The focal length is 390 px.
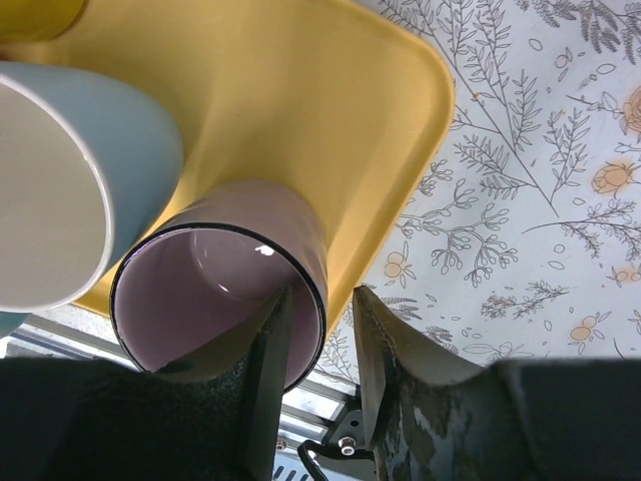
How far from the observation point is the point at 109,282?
252 mm

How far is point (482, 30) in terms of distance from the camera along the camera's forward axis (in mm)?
193

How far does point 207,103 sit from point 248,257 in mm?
84

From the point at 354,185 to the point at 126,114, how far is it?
12.0cm

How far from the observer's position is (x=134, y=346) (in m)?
0.15

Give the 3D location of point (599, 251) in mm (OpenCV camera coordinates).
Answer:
(170, 4, 239)

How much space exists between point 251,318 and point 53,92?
9.1 centimetres

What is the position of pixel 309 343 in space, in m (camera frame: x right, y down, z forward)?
(-0.006, 0.039, 0.156)

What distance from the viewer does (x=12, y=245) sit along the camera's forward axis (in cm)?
14.9

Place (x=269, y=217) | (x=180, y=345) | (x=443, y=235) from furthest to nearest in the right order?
(x=443, y=235) > (x=180, y=345) > (x=269, y=217)

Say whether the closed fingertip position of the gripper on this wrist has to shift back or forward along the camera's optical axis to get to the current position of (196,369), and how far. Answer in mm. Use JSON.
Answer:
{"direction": "back", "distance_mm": 78}

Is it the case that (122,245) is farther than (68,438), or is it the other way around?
(122,245)

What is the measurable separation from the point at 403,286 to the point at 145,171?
0.17 m

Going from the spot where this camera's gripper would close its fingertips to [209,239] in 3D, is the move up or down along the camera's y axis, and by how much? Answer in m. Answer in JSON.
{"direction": "up", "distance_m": 0.021}

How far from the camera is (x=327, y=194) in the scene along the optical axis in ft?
0.74

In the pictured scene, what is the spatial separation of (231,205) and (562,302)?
0.734 ft

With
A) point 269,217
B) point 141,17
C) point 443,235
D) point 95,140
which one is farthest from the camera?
point 443,235

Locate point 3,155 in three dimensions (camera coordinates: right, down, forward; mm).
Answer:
(-118, -33, 143)

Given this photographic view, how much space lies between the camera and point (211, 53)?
198 millimetres

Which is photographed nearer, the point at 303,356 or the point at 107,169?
the point at 107,169

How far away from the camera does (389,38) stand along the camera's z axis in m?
0.19

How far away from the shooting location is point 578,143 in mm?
213

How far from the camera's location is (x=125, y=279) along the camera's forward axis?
0.14 m

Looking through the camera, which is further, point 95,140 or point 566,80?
point 566,80

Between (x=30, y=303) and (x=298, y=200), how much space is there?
0.12 metres

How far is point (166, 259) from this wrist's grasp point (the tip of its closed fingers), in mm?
76

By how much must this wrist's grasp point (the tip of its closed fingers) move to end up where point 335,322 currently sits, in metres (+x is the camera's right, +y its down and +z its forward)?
(0.008, 0.030, 0.096)
